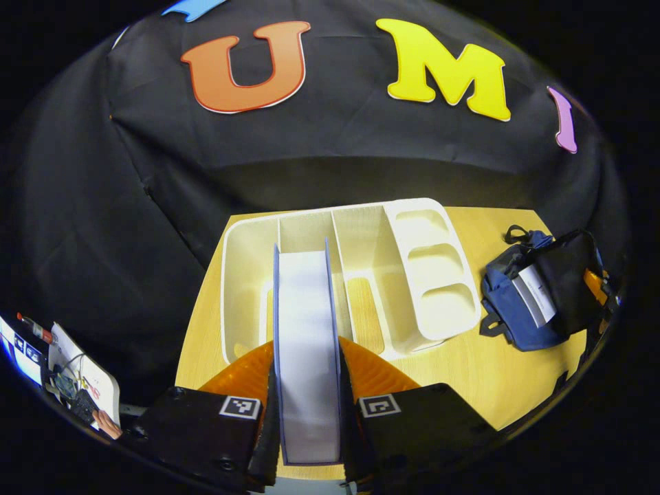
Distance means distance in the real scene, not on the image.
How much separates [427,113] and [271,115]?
350 millimetres

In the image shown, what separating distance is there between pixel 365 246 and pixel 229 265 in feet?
0.760

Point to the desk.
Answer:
[486, 371]

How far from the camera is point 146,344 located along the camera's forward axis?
53.5 centimetres

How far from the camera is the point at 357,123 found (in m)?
0.409

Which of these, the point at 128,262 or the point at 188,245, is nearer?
the point at 128,262

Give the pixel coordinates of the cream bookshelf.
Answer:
[349,276]

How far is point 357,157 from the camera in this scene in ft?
1.562

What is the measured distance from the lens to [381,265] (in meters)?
0.378

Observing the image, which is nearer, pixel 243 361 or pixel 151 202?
pixel 243 361

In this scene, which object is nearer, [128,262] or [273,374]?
[273,374]

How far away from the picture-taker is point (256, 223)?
0.310 metres

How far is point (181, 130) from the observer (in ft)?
1.173

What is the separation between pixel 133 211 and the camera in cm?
42.7

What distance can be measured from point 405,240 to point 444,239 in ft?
0.220

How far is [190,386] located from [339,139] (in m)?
0.679

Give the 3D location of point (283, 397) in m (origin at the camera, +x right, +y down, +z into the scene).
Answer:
(-0.023, 0.093, 0.090)

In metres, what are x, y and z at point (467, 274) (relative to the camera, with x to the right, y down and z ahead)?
(0.203, 0.043, 0.270)

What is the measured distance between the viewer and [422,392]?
6.5cm
